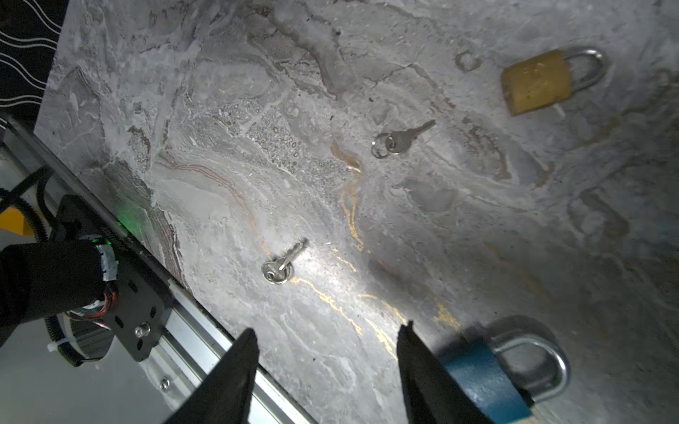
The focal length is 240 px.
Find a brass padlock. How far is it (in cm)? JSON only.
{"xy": [538, 84], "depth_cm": 12.2}
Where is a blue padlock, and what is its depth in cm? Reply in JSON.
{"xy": [472, 365], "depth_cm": 12.9}
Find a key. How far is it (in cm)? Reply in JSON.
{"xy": [277, 270], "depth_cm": 18.0}
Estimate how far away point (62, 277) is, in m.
0.203
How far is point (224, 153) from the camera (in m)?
0.207
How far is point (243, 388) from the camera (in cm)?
7.9
